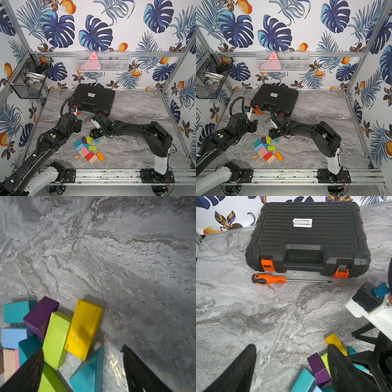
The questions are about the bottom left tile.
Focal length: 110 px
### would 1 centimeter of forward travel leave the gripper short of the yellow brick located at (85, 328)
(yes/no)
yes

